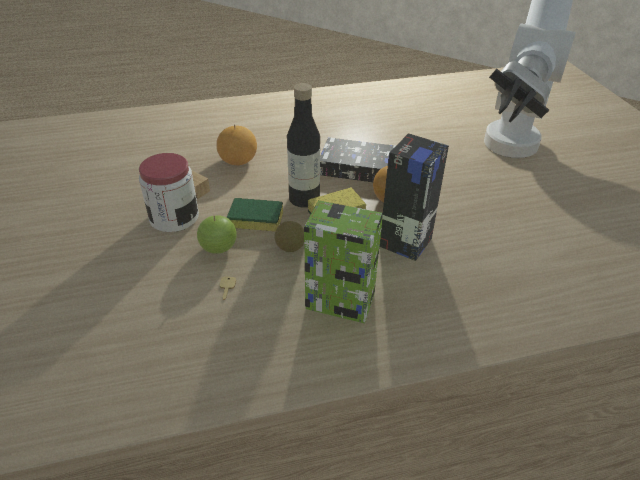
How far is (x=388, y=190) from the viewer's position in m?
0.887

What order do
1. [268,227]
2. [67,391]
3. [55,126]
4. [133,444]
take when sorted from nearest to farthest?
1. [133,444]
2. [67,391]
3. [268,227]
4. [55,126]

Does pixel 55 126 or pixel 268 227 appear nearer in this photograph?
pixel 268 227

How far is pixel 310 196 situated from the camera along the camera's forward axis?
1.041 m

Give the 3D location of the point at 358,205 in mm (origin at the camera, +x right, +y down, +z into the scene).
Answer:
(70, -63, 1014)

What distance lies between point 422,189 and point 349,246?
178 millimetres

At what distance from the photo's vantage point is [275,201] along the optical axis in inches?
40.41

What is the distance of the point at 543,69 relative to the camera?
934mm

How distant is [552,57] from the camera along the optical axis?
959mm

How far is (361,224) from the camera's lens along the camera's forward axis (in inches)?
29.74

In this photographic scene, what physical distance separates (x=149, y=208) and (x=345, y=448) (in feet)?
2.968

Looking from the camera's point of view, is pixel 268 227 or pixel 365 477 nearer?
pixel 268 227

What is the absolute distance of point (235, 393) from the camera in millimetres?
745

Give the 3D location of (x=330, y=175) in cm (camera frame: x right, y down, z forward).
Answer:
(2.1, -13.2, 113.0)

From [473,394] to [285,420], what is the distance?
1.053 m

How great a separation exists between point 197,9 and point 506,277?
3878 mm

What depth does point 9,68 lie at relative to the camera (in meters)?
3.332

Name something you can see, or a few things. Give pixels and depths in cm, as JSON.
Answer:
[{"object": "ball", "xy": [289, 236], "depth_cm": 92.3}, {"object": "box", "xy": [412, 195], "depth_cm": 86.7}]
